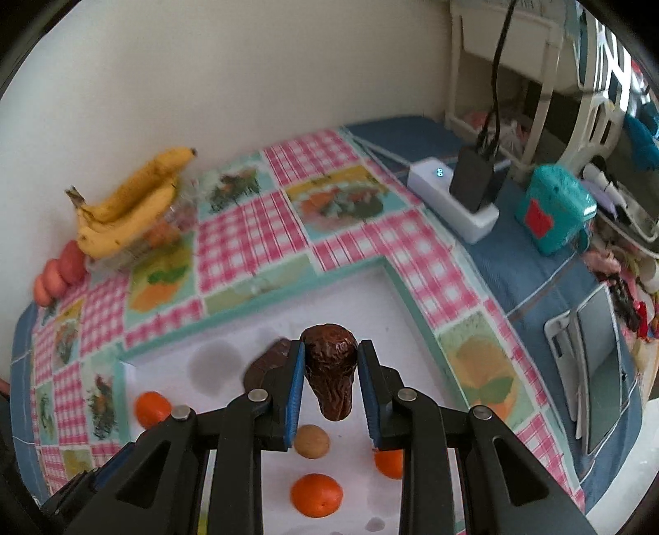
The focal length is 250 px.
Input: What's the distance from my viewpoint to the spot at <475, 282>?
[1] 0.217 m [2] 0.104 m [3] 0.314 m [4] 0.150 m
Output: 1
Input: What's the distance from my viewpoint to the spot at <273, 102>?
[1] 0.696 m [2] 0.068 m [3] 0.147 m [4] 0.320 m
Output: 4
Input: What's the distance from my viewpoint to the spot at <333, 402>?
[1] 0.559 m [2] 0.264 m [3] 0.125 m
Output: 3
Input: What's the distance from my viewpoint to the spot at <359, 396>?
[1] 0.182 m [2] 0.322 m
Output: 1
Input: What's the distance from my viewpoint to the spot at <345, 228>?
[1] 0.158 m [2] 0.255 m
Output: 2
